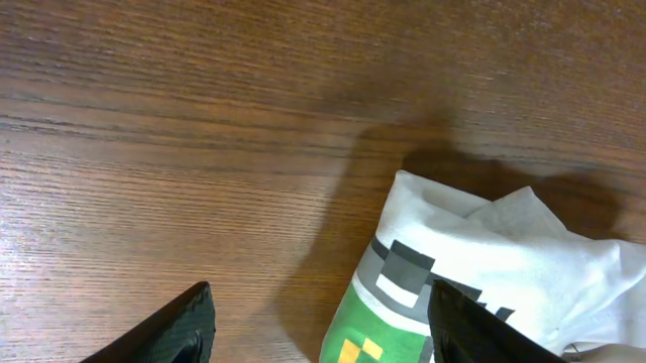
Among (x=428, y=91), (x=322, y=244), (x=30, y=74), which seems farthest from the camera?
(x=322, y=244)

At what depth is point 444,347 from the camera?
85 mm

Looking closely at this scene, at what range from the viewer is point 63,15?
0.358 ft

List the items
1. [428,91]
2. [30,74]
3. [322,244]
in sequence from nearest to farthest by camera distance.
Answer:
[30,74], [428,91], [322,244]

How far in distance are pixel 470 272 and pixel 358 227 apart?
0.190ft

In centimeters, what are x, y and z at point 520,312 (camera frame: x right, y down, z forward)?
(9.3, 6.2, 15.5)

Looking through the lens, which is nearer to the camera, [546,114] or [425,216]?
[425,216]

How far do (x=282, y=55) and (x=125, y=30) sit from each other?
0.182 feet

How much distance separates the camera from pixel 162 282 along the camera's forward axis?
6.41 inches

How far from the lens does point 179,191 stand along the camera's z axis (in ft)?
0.473

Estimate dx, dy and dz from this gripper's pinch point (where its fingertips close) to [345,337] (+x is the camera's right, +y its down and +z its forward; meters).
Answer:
(0.011, 0.040, 0.061)

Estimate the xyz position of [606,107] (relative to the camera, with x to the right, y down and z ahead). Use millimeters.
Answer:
(152, -41, 175)

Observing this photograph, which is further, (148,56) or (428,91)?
(428,91)

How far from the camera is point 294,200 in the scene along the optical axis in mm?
158

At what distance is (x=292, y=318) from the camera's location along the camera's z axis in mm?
192

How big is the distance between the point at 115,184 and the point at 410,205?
0.410 feet

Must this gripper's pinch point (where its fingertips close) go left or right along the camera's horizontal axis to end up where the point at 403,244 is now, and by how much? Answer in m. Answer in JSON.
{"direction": "right", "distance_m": 0.034}

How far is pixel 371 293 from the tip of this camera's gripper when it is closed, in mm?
59

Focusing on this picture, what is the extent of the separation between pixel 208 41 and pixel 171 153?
48mm

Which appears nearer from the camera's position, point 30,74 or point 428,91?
point 30,74

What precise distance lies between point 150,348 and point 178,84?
0.319 ft

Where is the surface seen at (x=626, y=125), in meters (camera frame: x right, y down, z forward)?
(0.170, -0.032, 0.183)

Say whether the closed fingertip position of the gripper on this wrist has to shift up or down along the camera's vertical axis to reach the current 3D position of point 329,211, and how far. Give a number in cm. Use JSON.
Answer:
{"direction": "up", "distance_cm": 1.9}

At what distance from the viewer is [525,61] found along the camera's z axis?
0.501 feet

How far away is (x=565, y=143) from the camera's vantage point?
0.180 metres

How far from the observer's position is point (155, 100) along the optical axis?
0.126 meters

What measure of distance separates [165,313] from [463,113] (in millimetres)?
147
